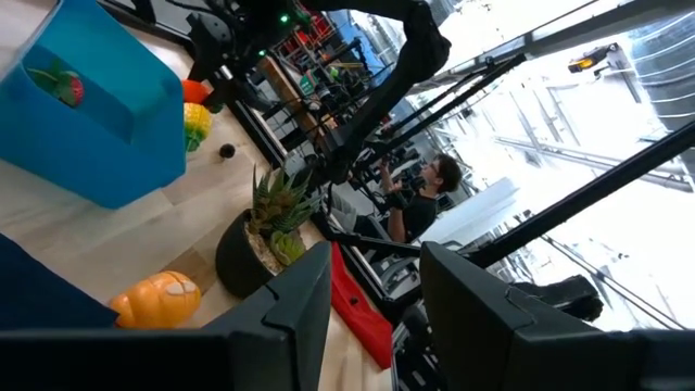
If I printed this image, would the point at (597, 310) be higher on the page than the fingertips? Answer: no
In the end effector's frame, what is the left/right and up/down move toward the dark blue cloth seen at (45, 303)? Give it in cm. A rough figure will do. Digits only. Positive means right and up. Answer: (-19, -7)
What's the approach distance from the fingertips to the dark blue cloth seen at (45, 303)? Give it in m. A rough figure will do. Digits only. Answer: 0.07
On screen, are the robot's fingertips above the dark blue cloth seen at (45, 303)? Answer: yes
